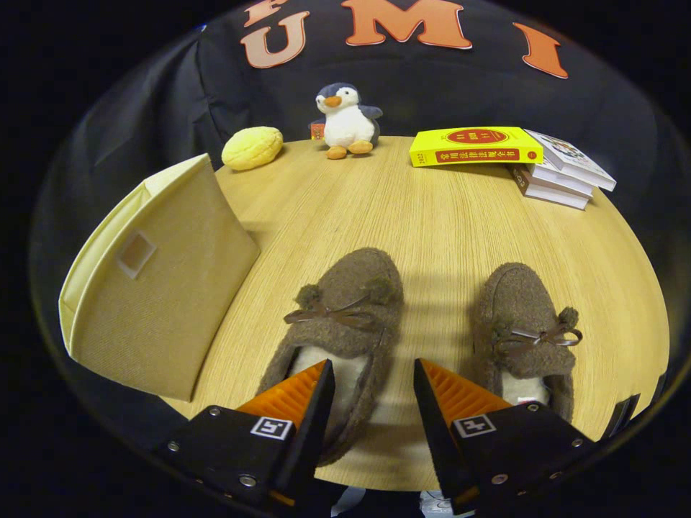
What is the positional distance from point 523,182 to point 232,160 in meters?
0.653

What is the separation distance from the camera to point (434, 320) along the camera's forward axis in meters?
0.221

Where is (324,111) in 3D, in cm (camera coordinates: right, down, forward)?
(-5.9, -38.8, 44.4)

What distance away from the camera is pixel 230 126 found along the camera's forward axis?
793 mm

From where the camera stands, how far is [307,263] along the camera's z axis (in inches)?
11.92

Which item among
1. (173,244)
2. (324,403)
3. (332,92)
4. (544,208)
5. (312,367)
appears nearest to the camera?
(324,403)

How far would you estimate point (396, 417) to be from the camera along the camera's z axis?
161 millimetres

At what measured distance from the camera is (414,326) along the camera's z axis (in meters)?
0.222

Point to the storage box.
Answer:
[156,288]

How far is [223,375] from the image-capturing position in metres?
0.211

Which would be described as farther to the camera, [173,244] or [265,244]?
[265,244]

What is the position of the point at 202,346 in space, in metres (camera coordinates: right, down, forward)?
(-0.168, 0.111, 0.219)

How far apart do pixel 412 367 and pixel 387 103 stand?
0.741m

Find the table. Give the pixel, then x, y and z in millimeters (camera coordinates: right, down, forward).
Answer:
(436,223), at (127, -59, 312)

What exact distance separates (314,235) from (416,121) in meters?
0.545

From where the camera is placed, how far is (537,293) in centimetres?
14.6

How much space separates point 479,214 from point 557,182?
0.674 feet

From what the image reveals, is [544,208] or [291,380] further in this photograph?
[544,208]

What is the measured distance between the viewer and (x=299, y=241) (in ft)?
1.095
